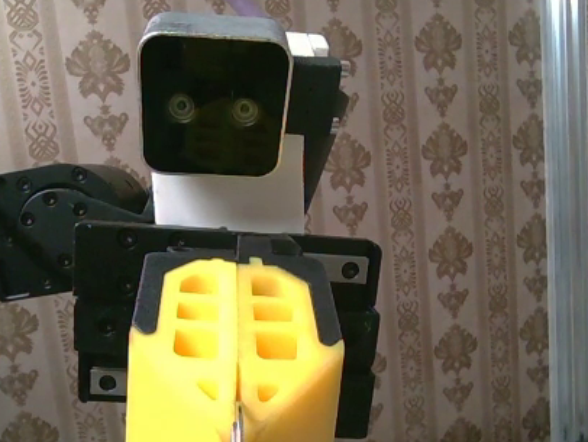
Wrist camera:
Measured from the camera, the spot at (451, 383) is 799 mm away.
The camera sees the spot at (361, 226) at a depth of 734 mm.
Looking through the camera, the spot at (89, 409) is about 618 mm away.
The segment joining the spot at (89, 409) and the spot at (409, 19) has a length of 612 mm.
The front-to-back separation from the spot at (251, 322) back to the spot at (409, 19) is 608 mm.
